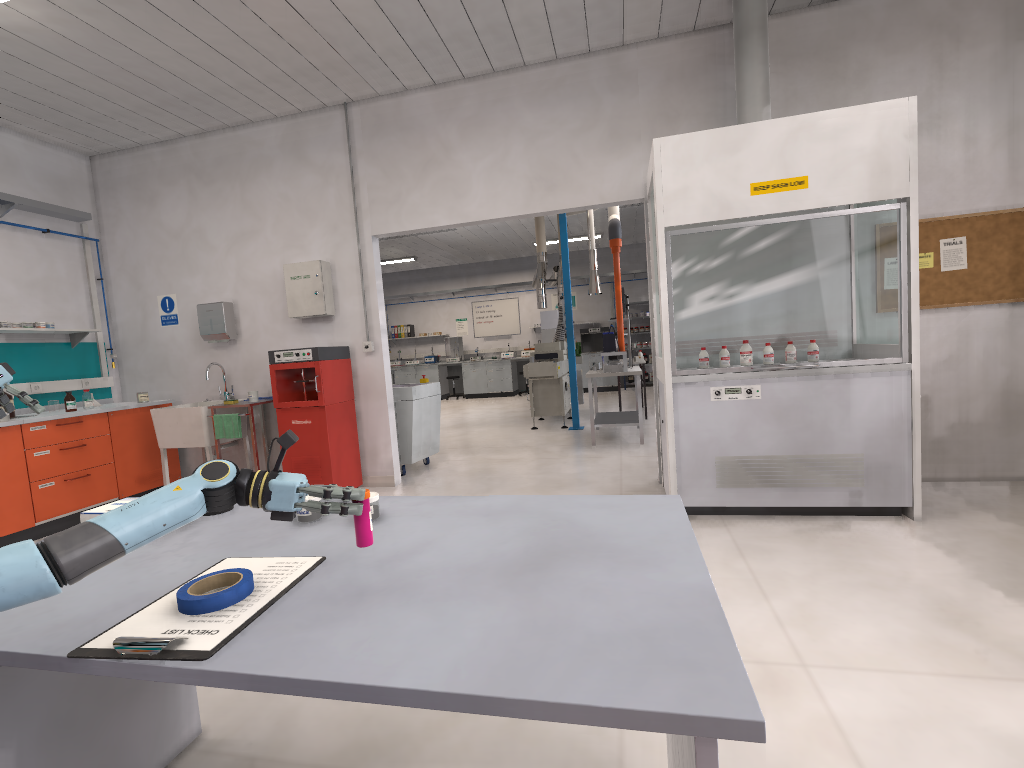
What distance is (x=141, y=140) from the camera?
14.603ft

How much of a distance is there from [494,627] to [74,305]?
5.651 m

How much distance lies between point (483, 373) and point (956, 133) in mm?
9076

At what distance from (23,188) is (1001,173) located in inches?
292.97

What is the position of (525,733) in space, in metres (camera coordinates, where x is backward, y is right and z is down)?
(-1.447, 0.040, 1.046)

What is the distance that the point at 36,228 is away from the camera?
4175 millimetres

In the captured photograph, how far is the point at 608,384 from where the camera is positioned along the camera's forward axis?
10773 mm

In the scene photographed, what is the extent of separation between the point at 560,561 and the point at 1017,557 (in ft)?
8.875

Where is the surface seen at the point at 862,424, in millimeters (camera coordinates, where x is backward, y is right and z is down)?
(-2767, 2006, 232)

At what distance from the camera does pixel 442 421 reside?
812.5cm

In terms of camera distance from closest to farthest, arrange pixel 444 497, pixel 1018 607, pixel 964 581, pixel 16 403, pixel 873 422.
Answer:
pixel 444 497 → pixel 1018 607 → pixel 964 581 → pixel 873 422 → pixel 16 403

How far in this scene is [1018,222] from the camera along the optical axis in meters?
3.119

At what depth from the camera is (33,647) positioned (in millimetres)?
722

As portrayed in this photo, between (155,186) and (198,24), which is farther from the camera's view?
(155,186)

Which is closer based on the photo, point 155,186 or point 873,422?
point 873,422

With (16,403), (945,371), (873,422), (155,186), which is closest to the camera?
(873,422)

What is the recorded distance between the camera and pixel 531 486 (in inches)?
156.83

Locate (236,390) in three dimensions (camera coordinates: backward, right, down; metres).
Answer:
(-4.561, -2.600, 0.061)

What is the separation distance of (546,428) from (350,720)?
5.253 metres

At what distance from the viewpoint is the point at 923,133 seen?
126.03 inches

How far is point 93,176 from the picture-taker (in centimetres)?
470.0

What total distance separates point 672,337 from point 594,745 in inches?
86.25

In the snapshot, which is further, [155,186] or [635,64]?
[155,186]
